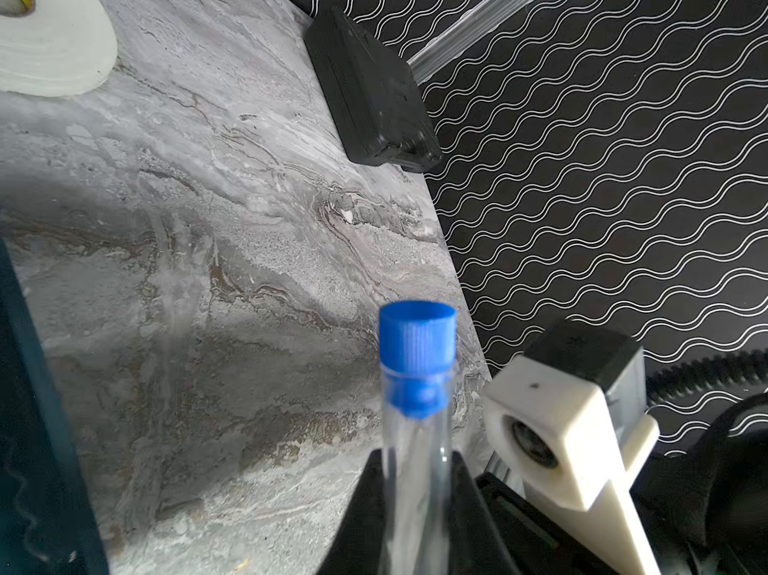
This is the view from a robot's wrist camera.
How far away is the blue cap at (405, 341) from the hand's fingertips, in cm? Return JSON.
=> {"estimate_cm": 4.8}
